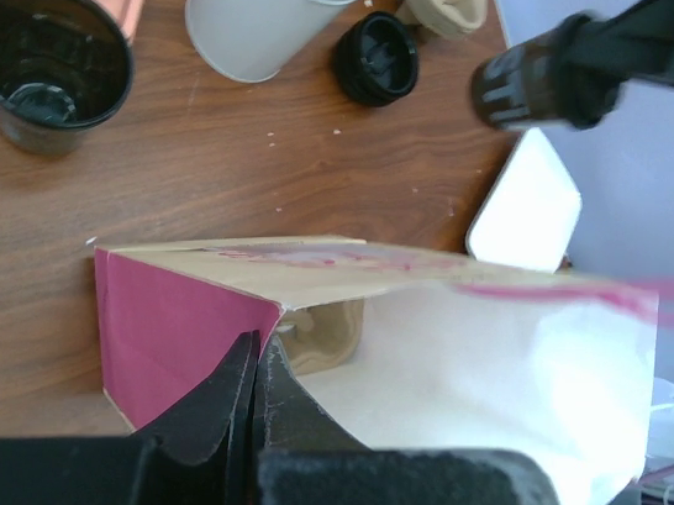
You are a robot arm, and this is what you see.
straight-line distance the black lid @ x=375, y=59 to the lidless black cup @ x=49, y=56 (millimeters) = 323
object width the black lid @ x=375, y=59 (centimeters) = 9
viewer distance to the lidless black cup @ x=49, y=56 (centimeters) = 32
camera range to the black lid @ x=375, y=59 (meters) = 0.51
